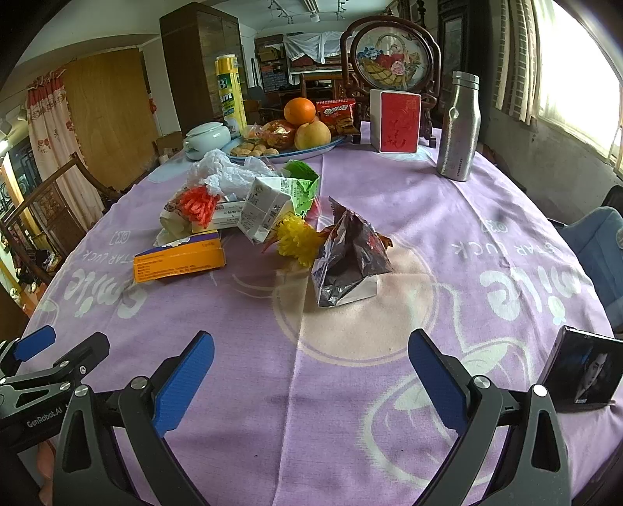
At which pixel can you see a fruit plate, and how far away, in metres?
(288, 154), 0.431 metres

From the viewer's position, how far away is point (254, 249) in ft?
0.876

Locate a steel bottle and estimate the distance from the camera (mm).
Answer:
[460, 127], 308 mm

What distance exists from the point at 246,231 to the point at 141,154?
2424 millimetres

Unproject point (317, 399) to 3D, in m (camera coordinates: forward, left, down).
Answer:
(0.148, -0.003, 0.094)

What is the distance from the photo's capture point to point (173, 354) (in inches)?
6.97

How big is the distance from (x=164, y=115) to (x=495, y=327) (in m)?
2.845

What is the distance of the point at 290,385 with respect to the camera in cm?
15.8

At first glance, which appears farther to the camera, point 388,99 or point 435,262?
point 388,99

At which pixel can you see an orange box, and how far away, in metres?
(179, 263), 0.224 metres

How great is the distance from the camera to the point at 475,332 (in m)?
0.168

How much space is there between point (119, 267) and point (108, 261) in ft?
0.163

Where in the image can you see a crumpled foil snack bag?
[349,263]

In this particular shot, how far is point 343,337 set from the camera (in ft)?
0.601

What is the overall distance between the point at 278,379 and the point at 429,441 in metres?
0.119

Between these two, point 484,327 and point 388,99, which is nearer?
point 484,327

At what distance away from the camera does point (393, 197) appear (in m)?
0.326

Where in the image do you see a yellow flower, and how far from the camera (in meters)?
(298,239), 0.211 meters

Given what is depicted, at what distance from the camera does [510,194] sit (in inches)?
12.66

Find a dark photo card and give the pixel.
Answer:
(584,376)

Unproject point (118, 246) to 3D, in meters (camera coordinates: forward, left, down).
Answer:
(0.310, 0.332, -0.032)

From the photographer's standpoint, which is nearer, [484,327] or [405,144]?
[484,327]

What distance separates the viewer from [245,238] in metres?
0.283
